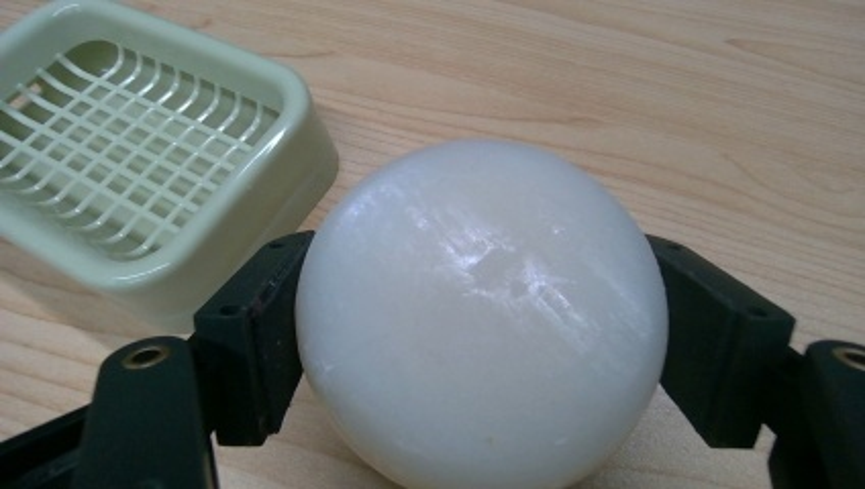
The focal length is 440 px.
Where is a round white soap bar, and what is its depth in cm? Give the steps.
Pixel: (482, 300)
Opposite edges: (298, 314), (666, 314)
Apparent size = 666 - 298 = 368 px
True size ~ 6.1 cm
Depth = focal length * true size / apparent size = 440 * 6.1 / 368 = 7.3 cm
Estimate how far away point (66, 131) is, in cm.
15.2
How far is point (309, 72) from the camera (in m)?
0.185
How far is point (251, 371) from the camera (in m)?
0.069
